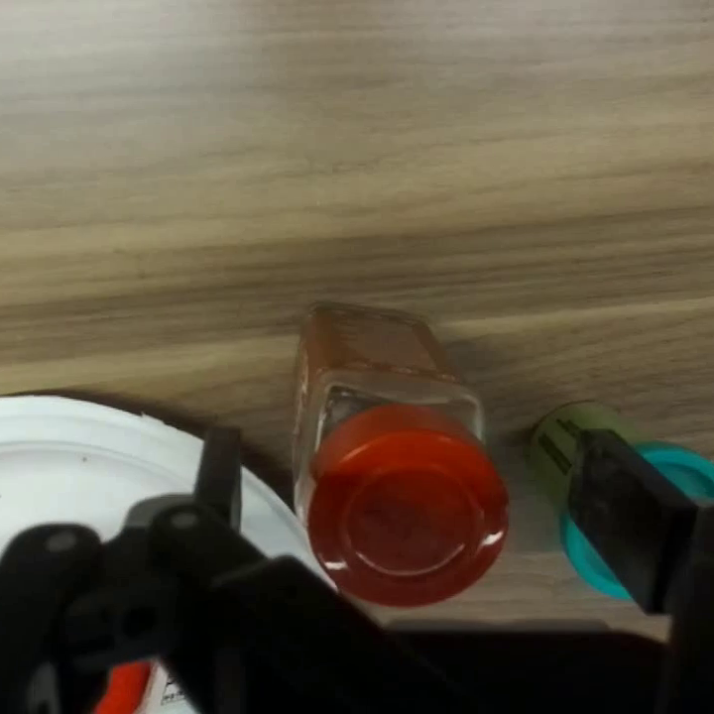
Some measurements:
[INFO] the red cap near 406,512_width: 4.2 cm
[INFO] the red cap near 406,512 range from camera: 15.4 cm
